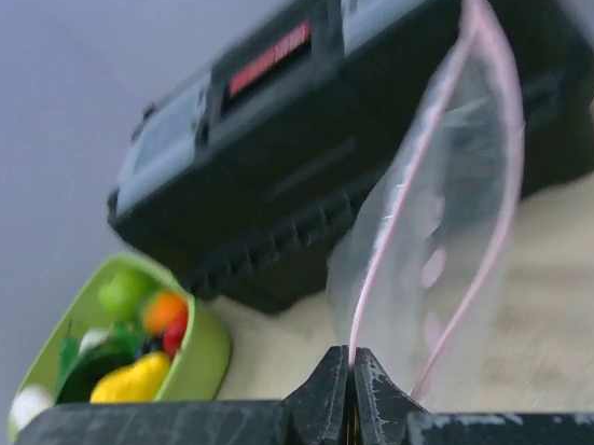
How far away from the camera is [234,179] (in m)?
0.379

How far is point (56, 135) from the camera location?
82.0cm

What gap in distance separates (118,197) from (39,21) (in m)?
0.529

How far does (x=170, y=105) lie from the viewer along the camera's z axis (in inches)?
19.57

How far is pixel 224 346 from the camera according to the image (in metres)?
0.542

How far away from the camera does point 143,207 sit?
41.5 cm

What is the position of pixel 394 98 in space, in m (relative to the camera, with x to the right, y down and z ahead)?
(0.067, -0.084, 0.317)

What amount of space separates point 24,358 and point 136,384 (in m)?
0.400

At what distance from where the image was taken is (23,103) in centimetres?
79.1

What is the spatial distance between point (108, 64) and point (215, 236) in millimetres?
583

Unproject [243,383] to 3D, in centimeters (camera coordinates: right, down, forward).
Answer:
(-5.8, 17.8, 52.2)

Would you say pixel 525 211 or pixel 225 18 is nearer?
pixel 525 211

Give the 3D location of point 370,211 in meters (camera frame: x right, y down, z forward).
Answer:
(0.060, -0.009, 0.376)

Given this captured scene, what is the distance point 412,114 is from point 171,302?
420 mm

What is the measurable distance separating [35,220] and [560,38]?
0.780 m

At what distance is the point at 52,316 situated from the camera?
799mm

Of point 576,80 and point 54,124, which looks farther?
point 54,124

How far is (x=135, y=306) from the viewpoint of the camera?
2.307ft

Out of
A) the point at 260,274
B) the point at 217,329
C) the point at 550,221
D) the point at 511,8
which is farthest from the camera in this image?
the point at 217,329

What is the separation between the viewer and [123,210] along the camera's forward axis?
42.6 centimetres

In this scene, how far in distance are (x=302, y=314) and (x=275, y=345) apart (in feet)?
0.150

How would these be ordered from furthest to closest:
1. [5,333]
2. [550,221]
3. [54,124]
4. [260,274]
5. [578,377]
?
[54,124] → [5,333] → [260,274] → [550,221] → [578,377]

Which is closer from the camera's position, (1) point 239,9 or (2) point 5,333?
(1) point 239,9
